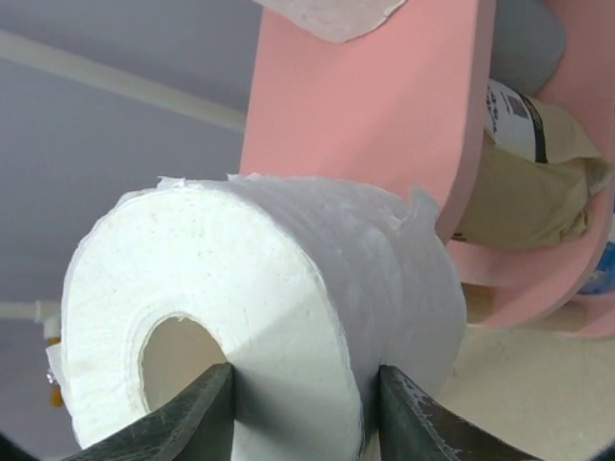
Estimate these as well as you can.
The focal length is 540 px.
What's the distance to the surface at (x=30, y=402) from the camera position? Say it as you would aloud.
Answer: Seventy-nine centimetres
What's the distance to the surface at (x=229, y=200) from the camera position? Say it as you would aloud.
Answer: Fourteen centimetres
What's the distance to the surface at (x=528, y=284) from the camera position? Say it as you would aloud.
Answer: Thirty-eight centimetres
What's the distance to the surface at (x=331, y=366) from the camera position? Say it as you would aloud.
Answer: Thirteen centimetres
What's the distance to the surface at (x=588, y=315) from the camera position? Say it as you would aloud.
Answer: Fifty centimetres
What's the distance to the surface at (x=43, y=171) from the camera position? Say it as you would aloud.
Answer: Sixty-nine centimetres
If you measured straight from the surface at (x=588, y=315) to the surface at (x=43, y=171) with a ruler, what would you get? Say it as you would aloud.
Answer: Sixty-four centimetres
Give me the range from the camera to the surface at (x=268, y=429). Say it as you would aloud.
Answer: Fourteen centimetres
